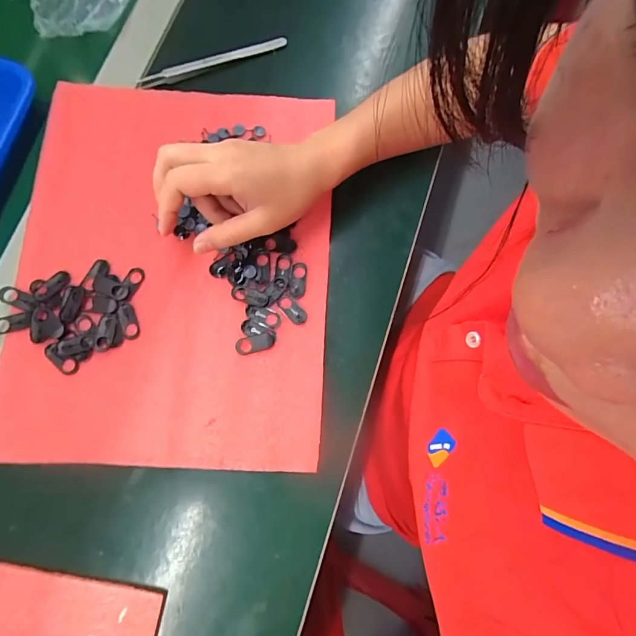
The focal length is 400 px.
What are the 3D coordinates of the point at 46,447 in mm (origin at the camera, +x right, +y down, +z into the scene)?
(-213, 102, 314)

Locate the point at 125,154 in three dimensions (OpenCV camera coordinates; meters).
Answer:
(-0.178, -0.151, 0.369)

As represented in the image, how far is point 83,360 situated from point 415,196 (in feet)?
1.07

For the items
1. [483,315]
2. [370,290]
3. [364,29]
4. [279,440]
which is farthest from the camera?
[364,29]

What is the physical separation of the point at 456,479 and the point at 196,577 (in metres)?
0.21

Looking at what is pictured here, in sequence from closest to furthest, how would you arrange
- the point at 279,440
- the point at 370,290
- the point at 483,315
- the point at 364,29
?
the point at 483,315
the point at 279,440
the point at 370,290
the point at 364,29

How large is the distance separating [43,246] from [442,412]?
358mm

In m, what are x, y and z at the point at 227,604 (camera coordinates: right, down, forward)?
(-0.069, 0.216, 0.301)

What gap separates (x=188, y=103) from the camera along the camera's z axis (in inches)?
15.07

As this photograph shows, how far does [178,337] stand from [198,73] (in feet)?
0.88

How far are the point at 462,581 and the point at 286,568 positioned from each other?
14.6 cm

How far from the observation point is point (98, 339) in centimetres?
32.9

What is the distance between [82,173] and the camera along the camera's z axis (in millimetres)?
366

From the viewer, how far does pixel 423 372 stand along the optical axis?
323mm

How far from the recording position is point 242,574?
1.001 ft

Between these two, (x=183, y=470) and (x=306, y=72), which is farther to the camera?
(x=306, y=72)

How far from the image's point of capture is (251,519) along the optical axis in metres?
0.31

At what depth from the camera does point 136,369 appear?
0.33m

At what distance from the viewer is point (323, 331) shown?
340mm

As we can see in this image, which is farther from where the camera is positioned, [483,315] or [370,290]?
[370,290]

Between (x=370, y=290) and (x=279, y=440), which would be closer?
(x=279, y=440)

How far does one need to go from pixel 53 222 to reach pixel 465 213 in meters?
1.08

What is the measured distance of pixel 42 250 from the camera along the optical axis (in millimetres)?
346
